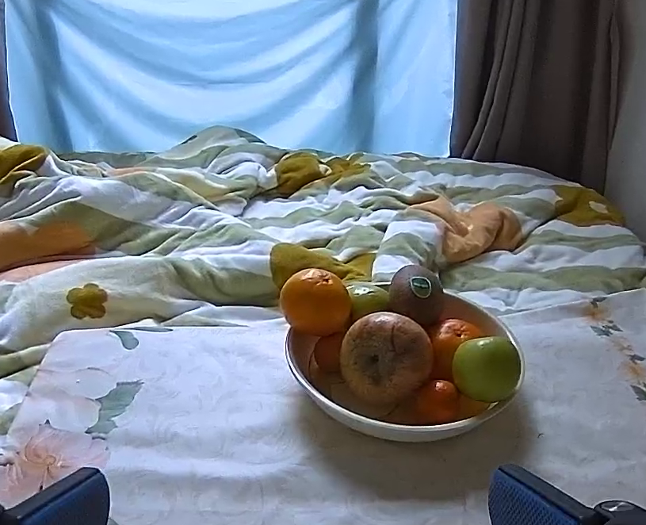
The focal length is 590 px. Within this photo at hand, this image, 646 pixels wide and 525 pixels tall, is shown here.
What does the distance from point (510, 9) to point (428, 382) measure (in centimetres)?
127.4

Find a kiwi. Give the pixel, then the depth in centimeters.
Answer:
[415,291], 47.8 centimeters

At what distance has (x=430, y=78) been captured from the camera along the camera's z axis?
1670 mm

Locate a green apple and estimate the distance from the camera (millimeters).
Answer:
(488,369), 417 millimeters

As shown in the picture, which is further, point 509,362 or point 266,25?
point 266,25

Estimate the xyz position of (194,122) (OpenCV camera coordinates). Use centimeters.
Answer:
(-36.7, -41.2, 166.2)

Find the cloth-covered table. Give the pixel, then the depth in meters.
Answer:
(235, 497), 0.379 meters

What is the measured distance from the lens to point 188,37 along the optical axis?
1.56 metres

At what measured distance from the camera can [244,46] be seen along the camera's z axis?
1583mm

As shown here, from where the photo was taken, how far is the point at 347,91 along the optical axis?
1.67 meters

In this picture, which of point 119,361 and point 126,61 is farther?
point 126,61

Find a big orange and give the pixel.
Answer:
[315, 302]

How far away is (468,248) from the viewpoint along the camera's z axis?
3.485 ft

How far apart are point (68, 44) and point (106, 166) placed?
0.54 meters

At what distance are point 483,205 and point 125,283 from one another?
0.72 m

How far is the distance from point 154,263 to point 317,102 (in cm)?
91.5

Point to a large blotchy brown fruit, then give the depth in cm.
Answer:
(385, 358), 42.3 cm

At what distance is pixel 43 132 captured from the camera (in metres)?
1.62

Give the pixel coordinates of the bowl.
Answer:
(405, 422)

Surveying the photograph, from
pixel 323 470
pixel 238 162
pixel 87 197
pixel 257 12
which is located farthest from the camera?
pixel 257 12

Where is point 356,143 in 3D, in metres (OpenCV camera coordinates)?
(0.099, -0.356, 1.735)

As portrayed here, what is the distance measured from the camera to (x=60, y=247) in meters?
0.98

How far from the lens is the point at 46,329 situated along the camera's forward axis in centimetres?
81.4
